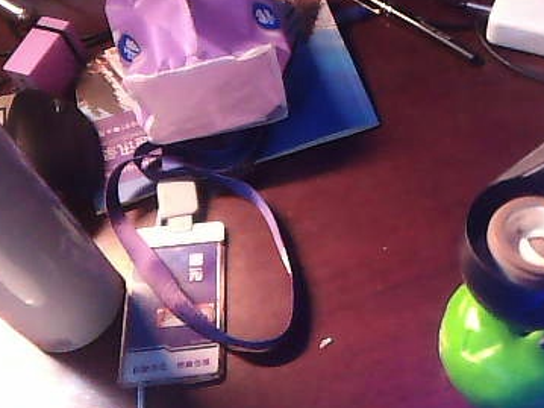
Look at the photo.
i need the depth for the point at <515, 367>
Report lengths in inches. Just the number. 12.6
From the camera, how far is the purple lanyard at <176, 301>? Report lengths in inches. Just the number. 17.3
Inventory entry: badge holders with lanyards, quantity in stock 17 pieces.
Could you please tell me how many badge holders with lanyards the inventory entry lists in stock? The entry lists 17 pieces in stock.
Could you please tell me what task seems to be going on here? No clear task is visible; the camera is simply looking over items on a cluttered table.
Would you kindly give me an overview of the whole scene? A cluttered reddish-brown tabletop holds a badge on a purple lanyard, a pink and purple packet, and a blue book or folder beneath it. A pale cylinder stands at the left, and a dark cylindrical object and a bright green rounded object are at the right edge. A small pink box and a white object with a cable are near the top corners.
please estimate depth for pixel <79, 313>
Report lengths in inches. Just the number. 16.5
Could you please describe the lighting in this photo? Uneven, with bright glare at lower left
